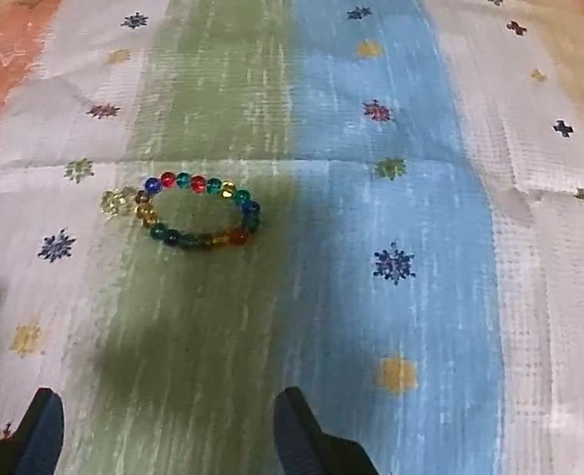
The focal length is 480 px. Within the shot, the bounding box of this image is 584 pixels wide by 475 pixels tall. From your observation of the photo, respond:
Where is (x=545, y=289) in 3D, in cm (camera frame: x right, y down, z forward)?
(14.6, 2.5, 24.2)

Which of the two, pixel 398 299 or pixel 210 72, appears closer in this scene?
pixel 398 299

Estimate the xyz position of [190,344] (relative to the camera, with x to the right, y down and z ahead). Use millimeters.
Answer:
(-49, 52, 226)

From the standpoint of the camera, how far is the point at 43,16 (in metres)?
0.39

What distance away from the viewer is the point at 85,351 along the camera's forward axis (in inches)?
8.73

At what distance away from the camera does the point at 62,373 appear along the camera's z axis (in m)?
0.21

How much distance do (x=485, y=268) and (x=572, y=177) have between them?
0.11m

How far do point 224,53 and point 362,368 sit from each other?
250mm

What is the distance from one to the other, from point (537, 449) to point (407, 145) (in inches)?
7.46

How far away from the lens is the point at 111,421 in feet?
0.67

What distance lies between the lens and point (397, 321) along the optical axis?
23.4 cm

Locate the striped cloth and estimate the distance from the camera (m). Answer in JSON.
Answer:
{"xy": [560, 171], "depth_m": 0.286}

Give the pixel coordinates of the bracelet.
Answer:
[201, 213]

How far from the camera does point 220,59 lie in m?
0.34

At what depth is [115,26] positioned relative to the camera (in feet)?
1.22

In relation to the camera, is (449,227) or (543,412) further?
(449,227)

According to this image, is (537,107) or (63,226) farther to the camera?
(537,107)

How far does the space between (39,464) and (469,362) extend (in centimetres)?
20.0

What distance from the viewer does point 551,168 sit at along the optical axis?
0.29 meters
